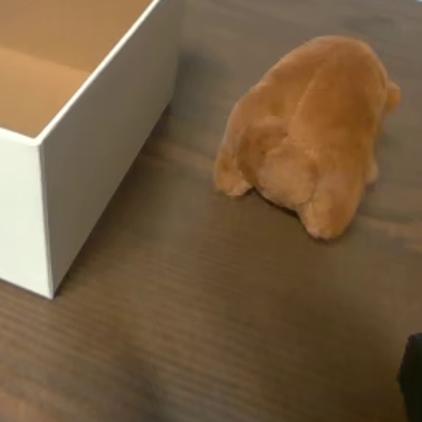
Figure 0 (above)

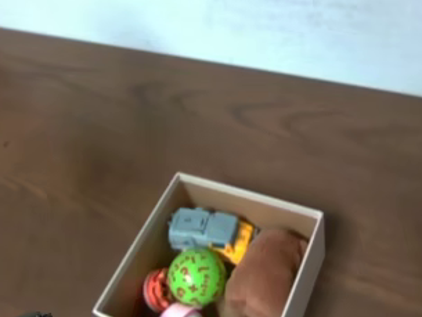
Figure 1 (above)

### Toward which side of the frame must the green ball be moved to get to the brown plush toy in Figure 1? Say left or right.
Right

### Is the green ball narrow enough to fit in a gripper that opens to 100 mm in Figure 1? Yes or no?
Yes

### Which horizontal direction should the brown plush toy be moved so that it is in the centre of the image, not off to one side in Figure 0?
Left

